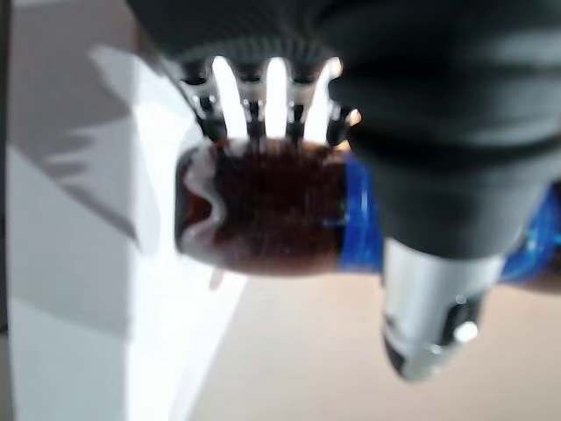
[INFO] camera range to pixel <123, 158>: 10 centimetres
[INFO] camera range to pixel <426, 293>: 8 centimetres
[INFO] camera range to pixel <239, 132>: 20 centimetres
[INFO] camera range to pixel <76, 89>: 9 centimetres
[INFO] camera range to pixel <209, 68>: 10 centimetres
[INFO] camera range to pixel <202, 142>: 15 centimetres
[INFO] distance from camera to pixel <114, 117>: 9 centimetres
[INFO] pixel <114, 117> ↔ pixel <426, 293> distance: 11 centimetres
